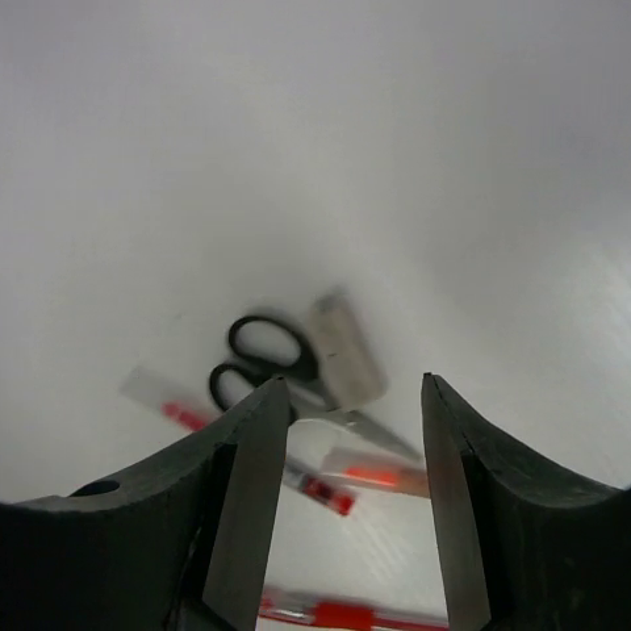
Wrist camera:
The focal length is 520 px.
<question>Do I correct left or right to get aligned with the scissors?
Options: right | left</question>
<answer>left</answer>
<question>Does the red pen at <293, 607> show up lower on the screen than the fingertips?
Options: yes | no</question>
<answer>yes</answer>
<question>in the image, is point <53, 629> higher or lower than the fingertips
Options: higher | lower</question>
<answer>lower</answer>
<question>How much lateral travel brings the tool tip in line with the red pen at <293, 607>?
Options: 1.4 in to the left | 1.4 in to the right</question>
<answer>1.4 in to the left</answer>
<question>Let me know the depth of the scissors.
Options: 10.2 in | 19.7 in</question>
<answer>10.2 in</answer>
